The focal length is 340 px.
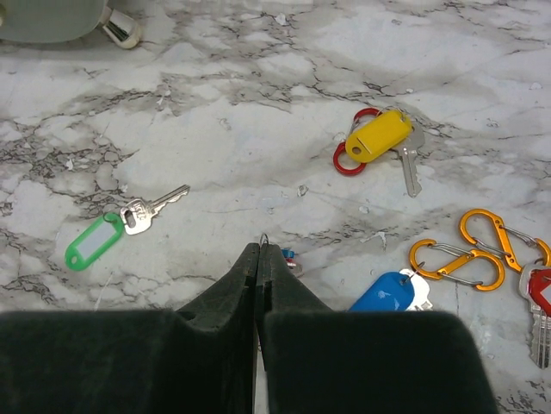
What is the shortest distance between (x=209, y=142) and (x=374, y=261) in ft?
0.466

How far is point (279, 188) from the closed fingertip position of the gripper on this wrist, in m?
0.086

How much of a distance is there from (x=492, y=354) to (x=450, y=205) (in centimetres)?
8.5

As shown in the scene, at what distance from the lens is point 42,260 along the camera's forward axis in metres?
0.241

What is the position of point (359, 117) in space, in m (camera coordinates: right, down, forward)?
(0.056, -0.062, 0.231)

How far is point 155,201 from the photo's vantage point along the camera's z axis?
24.0 cm

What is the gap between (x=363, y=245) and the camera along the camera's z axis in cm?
20.8

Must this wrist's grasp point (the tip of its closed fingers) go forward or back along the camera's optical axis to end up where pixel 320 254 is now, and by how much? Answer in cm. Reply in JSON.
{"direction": "forward", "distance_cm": 6.1}

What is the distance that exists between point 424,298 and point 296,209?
0.303 feet

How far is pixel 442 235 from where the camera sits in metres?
0.202

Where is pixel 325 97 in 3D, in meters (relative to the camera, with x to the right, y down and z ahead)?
(0.035, -0.080, 0.245)

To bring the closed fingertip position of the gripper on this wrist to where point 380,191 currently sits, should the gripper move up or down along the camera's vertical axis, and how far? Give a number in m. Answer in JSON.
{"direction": "up", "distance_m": 0.029}

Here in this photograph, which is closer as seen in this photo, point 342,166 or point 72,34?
point 342,166

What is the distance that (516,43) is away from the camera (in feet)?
0.769

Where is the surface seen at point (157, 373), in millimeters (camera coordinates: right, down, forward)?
(-11, 15, 30)

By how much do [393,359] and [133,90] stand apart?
29.8 cm

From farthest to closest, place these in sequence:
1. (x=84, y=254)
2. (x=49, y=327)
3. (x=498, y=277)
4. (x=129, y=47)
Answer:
(x=129, y=47)
(x=84, y=254)
(x=498, y=277)
(x=49, y=327)

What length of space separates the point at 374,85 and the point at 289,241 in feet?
0.418

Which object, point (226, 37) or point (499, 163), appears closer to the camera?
point (499, 163)

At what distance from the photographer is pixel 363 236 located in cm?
20.9

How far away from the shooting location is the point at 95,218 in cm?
24.4

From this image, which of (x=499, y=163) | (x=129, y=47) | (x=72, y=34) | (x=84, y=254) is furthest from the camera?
(x=129, y=47)

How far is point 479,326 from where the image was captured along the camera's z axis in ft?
0.604

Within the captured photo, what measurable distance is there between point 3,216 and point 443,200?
31.8 centimetres

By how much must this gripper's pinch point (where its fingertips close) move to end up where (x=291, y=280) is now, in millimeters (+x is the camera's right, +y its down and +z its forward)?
(11, 3, -49)

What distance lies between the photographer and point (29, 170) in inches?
10.54
